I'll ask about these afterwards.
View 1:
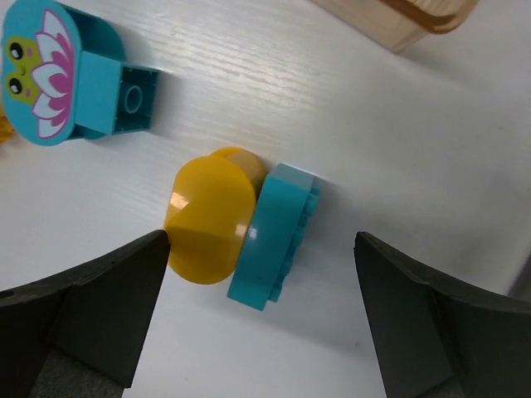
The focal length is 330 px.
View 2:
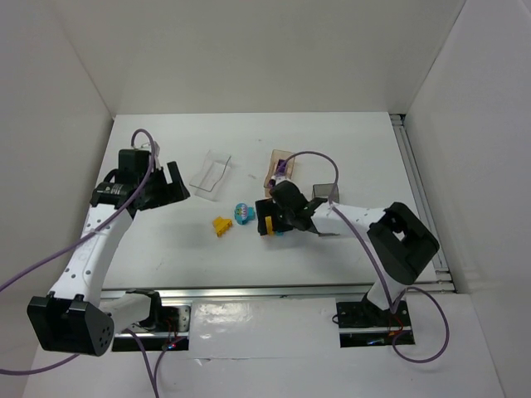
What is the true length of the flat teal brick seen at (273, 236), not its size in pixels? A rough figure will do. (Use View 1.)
7 cm

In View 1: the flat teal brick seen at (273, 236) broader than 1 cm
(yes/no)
yes

